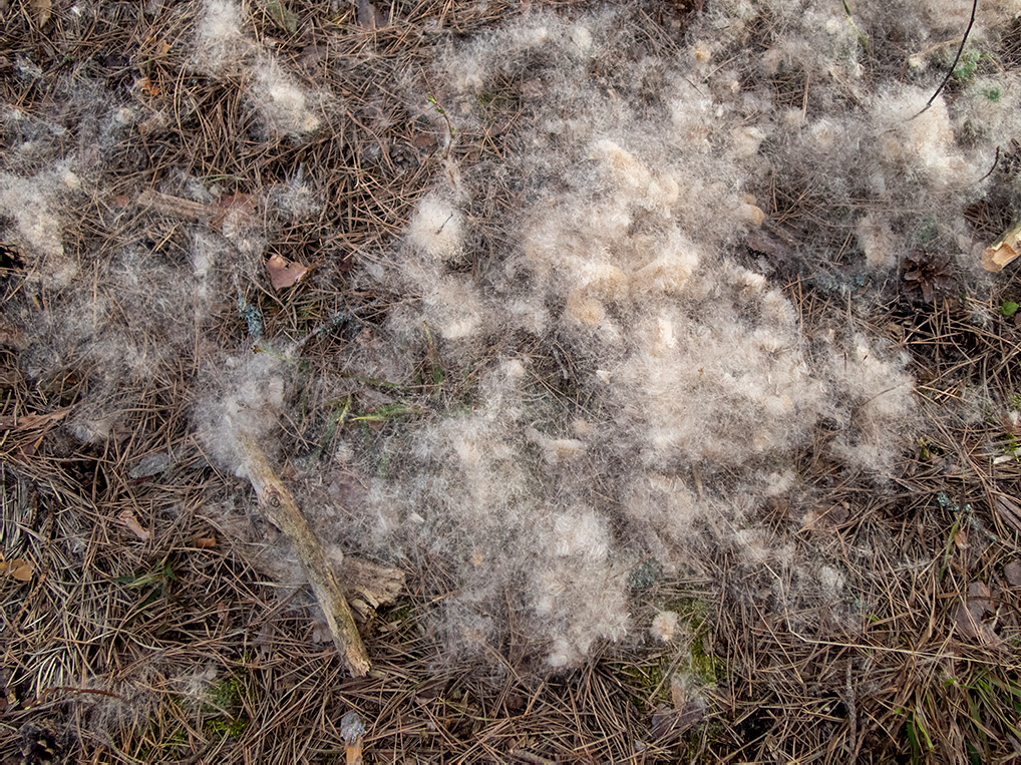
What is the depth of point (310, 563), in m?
0.677
